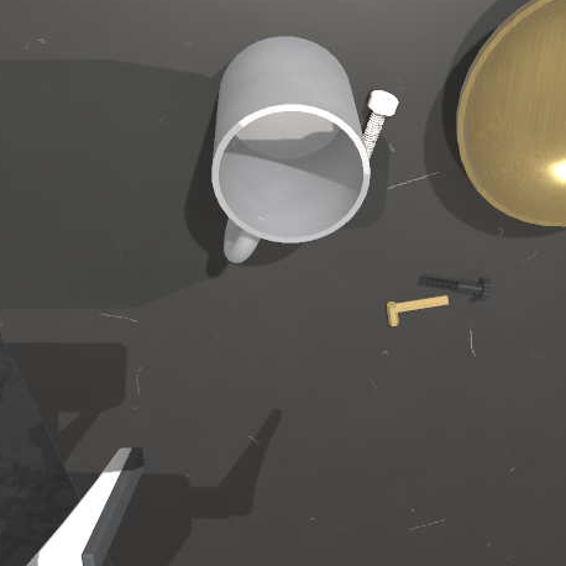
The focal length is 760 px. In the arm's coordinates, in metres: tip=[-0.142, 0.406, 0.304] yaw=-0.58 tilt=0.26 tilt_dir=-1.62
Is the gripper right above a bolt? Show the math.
Bolt: at (378, 113)
Where the gripper would land: (304, 52)
Error right in the picture ≈ 0.038 m
Error up in the picture ≈ -0.030 m
Picture right, in the arm's axes = (cos(yaw), sin(yaw)) = (cos(-0.58), sin(-0.58)) = (0.836, -0.548)
Picture up, in the arm's axes = (-sin(yaw), cos(yaw)) = (0.548, 0.836)
Move = error right × picture right + error up × picture up = 0.038 × (0.836, -0.548) + (-0.030) × (0.548, 0.836) = (0.015, -0.046) m
Target = tip + move = (-0.142, 0.406) + (0.015, -0.046) = (-0.127, 0.360) m
Distance to move = √(0.015² + (-0.046)²) = 0.048 m
Lined up (within 0.02 m)? 0.048 ≥ 0.02, so no
